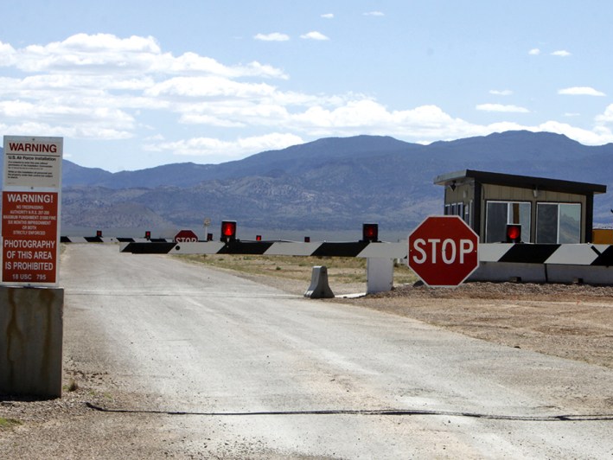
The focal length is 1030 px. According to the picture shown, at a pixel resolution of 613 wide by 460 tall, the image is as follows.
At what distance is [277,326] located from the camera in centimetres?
1645

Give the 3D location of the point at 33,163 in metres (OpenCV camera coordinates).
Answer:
(-2.41, -0.58, 9.05)

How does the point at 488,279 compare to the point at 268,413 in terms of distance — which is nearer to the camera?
the point at 268,413

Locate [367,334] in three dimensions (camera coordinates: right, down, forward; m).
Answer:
(0.93, 1.58, 15.58)

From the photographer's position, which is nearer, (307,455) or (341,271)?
(307,455)

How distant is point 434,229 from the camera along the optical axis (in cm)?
873

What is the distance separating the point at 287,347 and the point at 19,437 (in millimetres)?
6088

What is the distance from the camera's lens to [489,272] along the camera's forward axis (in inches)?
1031

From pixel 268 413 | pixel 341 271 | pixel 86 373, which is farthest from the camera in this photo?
pixel 341 271

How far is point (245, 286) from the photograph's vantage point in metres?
30.9

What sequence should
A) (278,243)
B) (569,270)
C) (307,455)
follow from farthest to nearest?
(569,270)
(278,243)
(307,455)

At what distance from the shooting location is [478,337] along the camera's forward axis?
1561 centimetres

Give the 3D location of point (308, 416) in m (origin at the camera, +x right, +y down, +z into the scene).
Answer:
(0.01, 1.59, 8.75)

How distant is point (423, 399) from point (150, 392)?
261 centimetres

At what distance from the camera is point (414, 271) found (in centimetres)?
867

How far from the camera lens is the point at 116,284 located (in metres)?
29.5

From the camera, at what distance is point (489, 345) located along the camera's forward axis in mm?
14426

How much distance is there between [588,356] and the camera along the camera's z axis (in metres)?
13.4

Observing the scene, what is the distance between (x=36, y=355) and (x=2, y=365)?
32cm

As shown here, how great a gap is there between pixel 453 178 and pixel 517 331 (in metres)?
18.5

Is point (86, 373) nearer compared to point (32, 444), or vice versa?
point (32, 444)

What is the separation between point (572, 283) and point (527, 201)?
8.37 meters

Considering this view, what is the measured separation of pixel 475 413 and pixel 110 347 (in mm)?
6001
